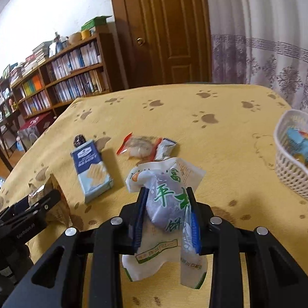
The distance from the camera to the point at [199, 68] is 114.5 cm.
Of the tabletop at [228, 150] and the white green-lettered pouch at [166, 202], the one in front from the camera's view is the white green-lettered pouch.
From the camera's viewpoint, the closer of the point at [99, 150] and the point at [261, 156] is the point at [261, 156].
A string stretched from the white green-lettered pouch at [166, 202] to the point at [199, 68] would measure 136.1 cm.
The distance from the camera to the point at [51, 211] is 16.7 cm.
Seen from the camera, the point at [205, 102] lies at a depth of 38.7 cm.
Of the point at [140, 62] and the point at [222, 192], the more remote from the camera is the point at [140, 62].
